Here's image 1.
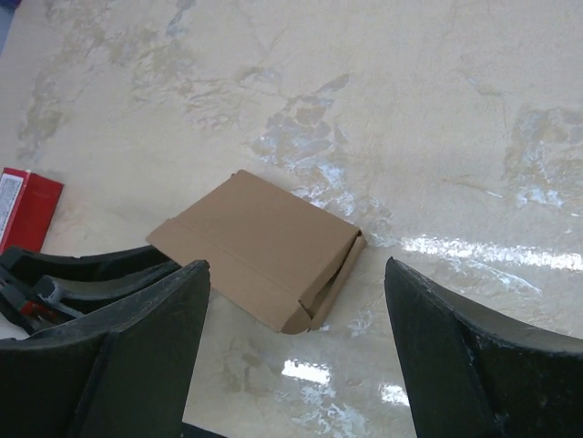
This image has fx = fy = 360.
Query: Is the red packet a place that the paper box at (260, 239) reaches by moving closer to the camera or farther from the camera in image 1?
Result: Farther
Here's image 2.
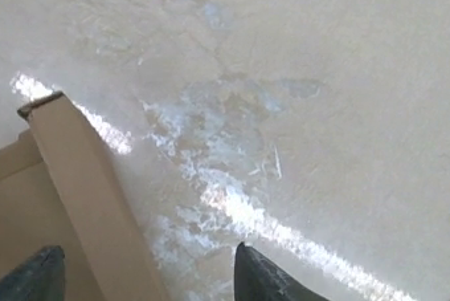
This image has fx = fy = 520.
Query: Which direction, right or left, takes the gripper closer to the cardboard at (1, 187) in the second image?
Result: Left
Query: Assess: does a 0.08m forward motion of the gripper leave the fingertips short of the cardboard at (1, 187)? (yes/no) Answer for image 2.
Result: Yes
